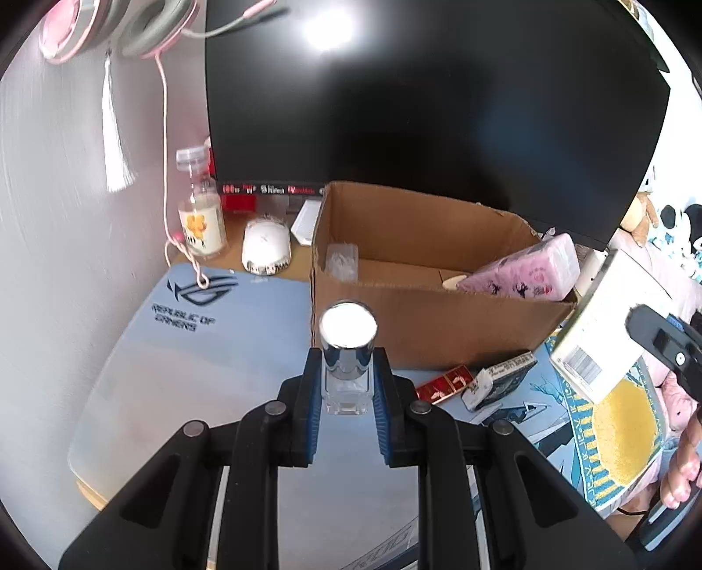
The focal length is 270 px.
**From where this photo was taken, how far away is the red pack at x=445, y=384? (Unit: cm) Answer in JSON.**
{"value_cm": 20.5}

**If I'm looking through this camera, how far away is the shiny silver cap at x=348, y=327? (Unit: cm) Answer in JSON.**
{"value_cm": 8.4}

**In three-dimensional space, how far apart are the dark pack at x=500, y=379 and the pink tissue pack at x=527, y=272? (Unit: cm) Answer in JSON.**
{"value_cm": 8.6}

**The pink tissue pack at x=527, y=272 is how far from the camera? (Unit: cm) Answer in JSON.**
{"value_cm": 17.3}

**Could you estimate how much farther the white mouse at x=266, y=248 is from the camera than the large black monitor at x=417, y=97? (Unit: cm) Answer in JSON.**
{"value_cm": 10.8}

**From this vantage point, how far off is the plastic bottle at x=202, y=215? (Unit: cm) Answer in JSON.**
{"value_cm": 27.3}

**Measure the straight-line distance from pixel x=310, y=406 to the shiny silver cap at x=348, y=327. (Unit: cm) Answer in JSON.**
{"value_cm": 2.9}

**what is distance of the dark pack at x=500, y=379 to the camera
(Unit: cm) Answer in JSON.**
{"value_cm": 18.0}

